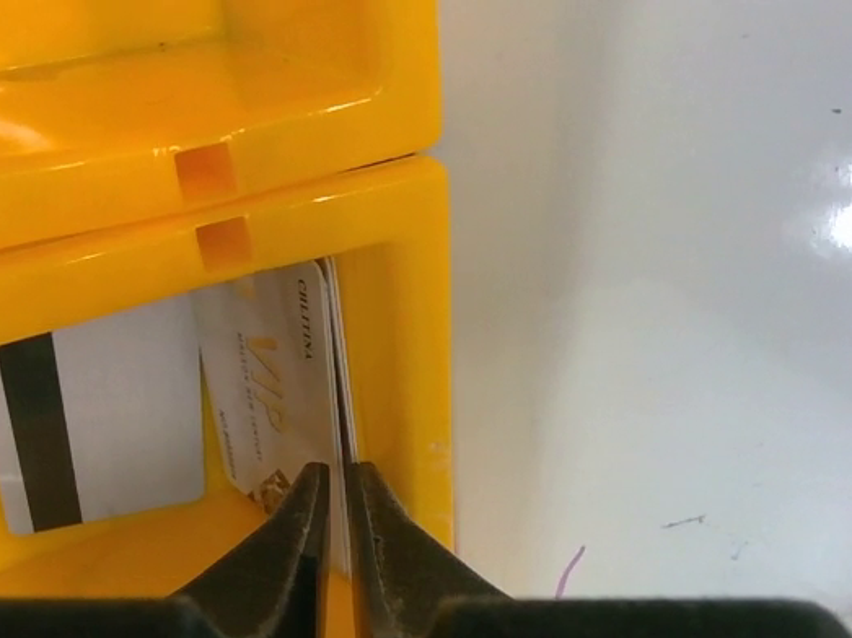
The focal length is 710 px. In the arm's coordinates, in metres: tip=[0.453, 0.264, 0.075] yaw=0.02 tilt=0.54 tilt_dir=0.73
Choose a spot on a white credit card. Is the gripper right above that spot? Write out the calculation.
White credit card: pixel (87, 389)
Where the gripper would land: (261, 368)
Error right in the image ≈ -0.044 m
Error up in the image ≈ 0.003 m
Image right, in the arm's axes = (cos(yaw), sin(yaw)) = (cos(0.02), sin(0.02)) = (1.000, 0.020)
Image up, in the arm's axes = (-sin(yaw), cos(yaw)) = (-0.020, 1.000)
Move = error right * image right + error up * image up = -0.044 * (1.000, 0.020) + 0.003 * (-0.020, 1.000) = (-0.044, 0.002) m
Goal = tip + move = (0.453, 0.264) + (-0.044, 0.002) = (0.409, 0.266) m
Distance to move = sqrt((-0.044)^2 + 0.002^2) = 0.044 m
Lined up (within 0.02 m)? 0.044 >= 0.02, so no
